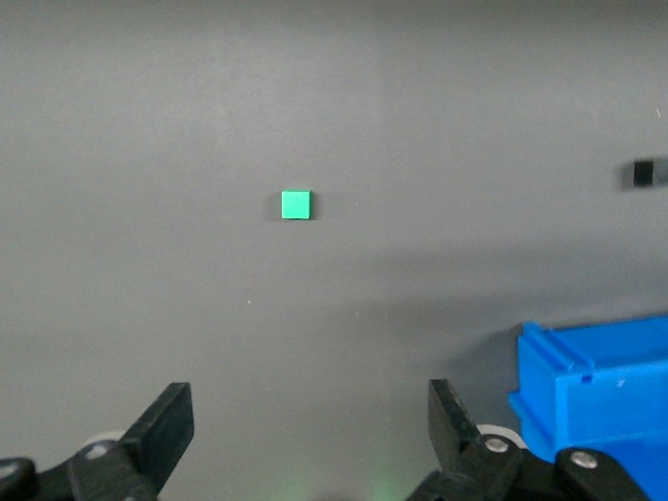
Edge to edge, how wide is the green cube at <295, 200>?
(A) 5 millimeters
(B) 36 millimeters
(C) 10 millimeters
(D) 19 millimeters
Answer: B
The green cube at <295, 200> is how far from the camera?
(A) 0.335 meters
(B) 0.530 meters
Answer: B
